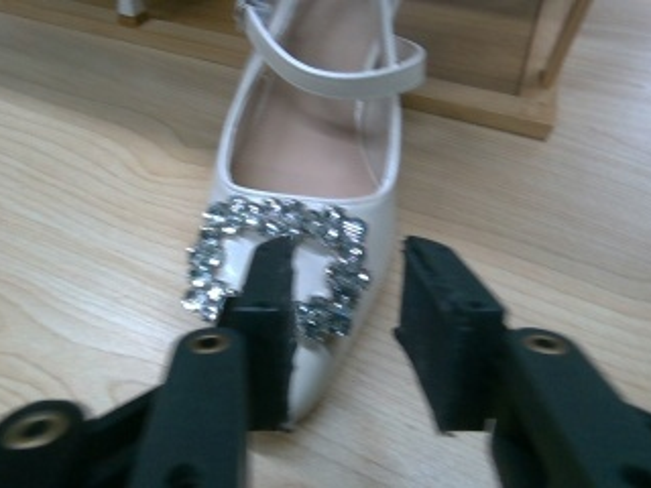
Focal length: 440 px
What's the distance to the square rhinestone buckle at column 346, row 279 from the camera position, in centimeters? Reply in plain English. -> From the viewpoint of this photo, the square rhinestone buckle at column 346, row 279 is 12.8 centimeters away.
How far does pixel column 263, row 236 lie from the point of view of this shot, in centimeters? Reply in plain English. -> The camera is separated from pixel column 263, row 236 by 13.5 centimeters.
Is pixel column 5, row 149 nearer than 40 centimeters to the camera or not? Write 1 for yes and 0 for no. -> 1
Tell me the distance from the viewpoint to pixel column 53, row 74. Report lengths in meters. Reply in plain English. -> The camera sees pixel column 53, row 74 at a depth of 0.269 meters.
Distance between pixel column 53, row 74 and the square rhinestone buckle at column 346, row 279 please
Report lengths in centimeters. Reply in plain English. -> As the crow flies, pixel column 53, row 74 to the square rhinestone buckle at column 346, row 279 is 25.3 centimeters.
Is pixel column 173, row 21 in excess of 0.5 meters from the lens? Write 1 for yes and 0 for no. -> 0
